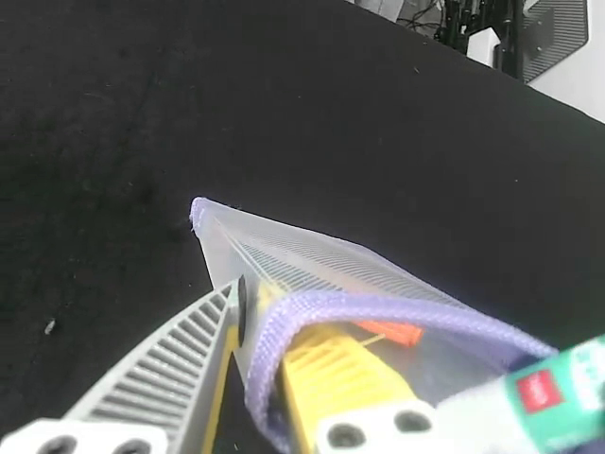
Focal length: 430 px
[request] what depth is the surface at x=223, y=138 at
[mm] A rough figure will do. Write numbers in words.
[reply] Three hundred nineteen millimetres.
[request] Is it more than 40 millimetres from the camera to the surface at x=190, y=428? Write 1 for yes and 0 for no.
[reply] 1
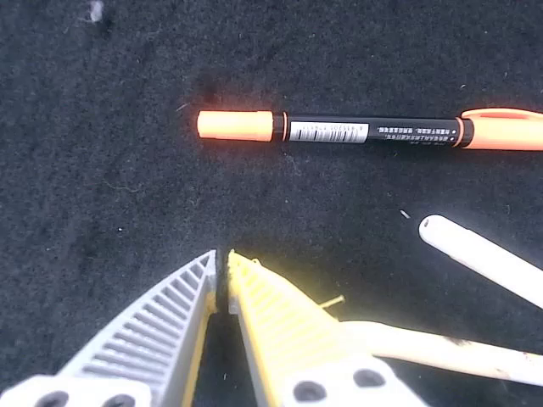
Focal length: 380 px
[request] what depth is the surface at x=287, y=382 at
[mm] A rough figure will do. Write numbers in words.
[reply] Seventy-seven millimetres.
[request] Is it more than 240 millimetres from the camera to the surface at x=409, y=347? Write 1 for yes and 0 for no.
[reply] 0
